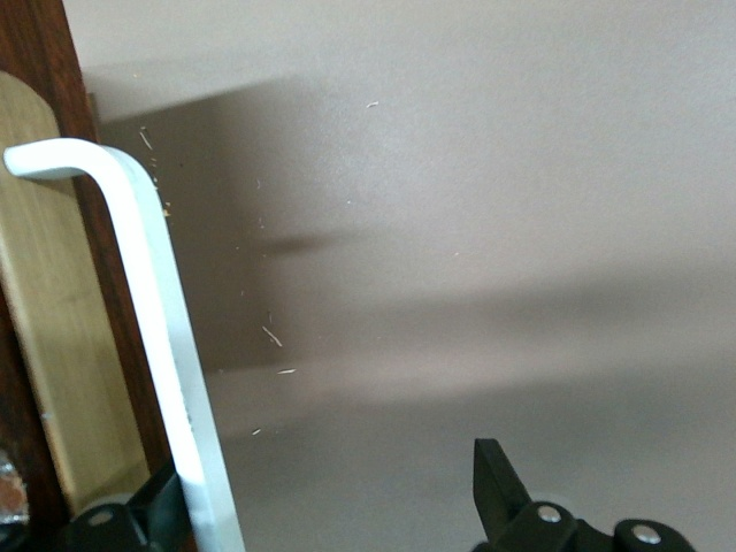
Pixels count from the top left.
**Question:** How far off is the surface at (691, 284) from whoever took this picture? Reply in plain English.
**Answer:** Seen from the camera, the surface at (691, 284) lies at a depth of 240 millimetres.

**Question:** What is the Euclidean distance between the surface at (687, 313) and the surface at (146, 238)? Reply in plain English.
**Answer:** The vector from the surface at (687, 313) to the surface at (146, 238) has a length of 266 millimetres.

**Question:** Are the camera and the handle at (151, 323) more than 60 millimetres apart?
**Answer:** yes

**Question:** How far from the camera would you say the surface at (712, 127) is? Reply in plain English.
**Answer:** As far as I can tell, the surface at (712, 127) is 226 millimetres from the camera.

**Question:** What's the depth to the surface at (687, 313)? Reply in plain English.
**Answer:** The scene depth at the surface at (687, 313) is 242 millimetres.

